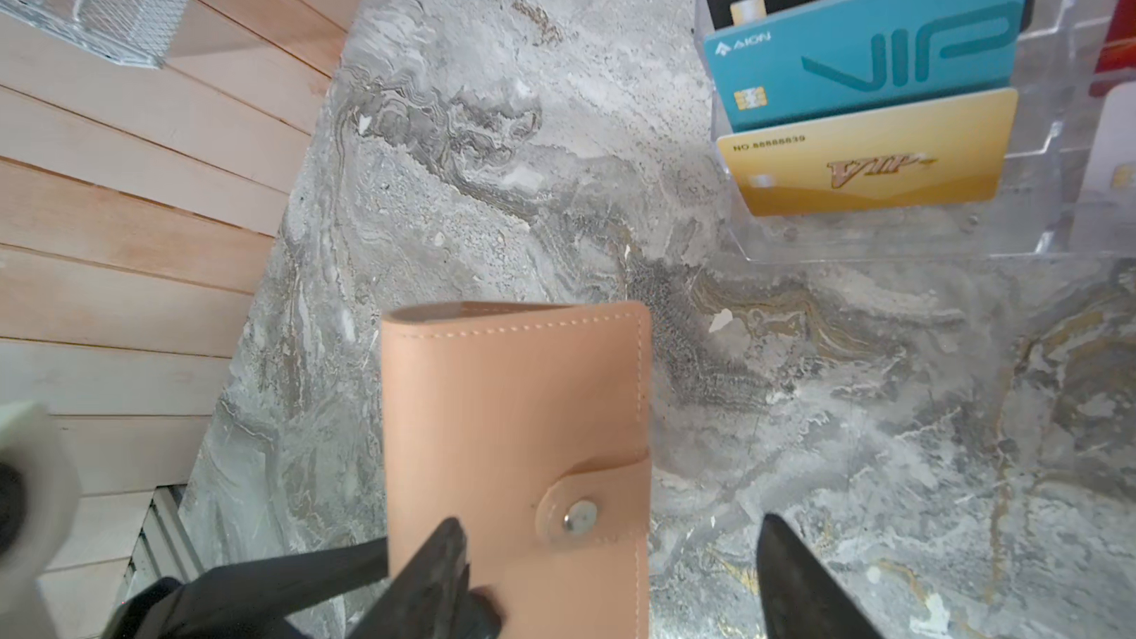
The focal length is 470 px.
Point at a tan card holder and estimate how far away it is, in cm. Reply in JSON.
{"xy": [516, 388], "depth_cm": 11.5}
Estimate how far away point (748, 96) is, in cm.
17.3
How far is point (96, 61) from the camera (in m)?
0.41
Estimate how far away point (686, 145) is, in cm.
24.5
